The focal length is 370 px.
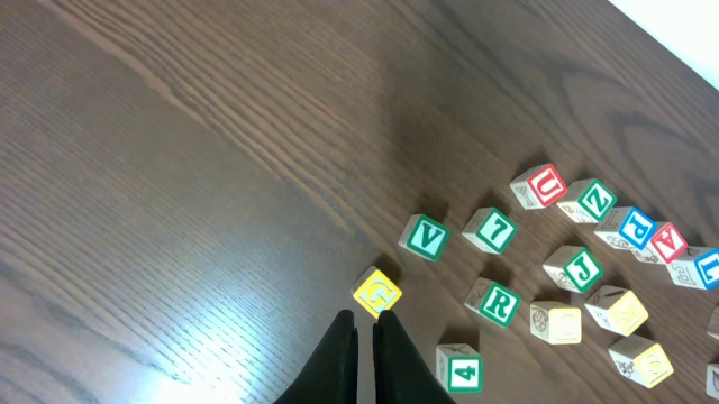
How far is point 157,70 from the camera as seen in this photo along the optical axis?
31.5 cm

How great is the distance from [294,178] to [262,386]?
0.593 ft

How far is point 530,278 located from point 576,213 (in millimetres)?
74

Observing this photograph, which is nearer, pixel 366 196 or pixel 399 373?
pixel 399 373

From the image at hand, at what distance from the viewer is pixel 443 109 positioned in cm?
34.3

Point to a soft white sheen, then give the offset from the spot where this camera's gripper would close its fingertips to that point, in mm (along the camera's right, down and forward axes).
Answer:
[214, 337], offset (-125, 81, 213)

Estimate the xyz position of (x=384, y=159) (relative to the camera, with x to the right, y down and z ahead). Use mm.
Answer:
(20, -39, 334)

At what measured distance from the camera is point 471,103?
1.138 feet

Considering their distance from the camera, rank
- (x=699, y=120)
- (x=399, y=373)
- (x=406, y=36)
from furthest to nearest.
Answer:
(x=699, y=120) > (x=406, y=36) > (x=399, y=373)

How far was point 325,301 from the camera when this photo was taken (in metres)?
0.320

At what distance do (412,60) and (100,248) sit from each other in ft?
1.049

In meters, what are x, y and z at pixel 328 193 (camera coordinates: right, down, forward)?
(-0.030, -0.008, 0.326)

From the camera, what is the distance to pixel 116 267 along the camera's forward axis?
0.302 m

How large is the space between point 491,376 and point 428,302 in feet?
0.299

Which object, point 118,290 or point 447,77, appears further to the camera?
point 447,77

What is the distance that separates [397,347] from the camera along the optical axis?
0.072 metres

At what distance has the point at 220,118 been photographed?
319 millimetres

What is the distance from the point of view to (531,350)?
33.9 cm
